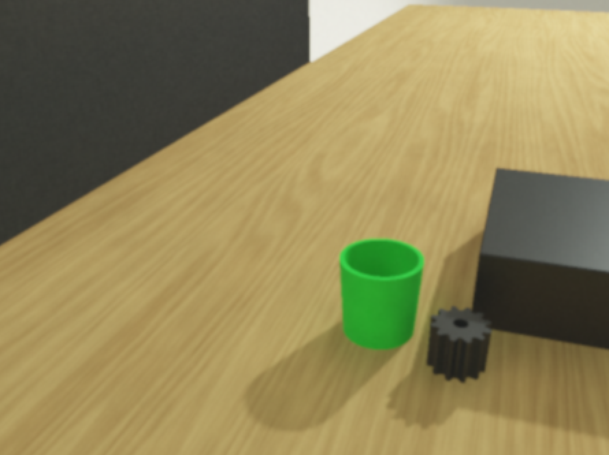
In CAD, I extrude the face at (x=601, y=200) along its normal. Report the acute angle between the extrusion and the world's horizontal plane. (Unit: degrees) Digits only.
90
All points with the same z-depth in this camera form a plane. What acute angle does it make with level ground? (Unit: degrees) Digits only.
64
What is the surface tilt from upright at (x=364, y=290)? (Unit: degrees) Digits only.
3
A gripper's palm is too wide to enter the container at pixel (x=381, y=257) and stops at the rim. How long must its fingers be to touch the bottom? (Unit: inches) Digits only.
1.5
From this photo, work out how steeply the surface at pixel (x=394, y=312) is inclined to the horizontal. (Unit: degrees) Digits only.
87
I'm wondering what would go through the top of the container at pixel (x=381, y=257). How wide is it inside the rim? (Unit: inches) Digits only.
1.3
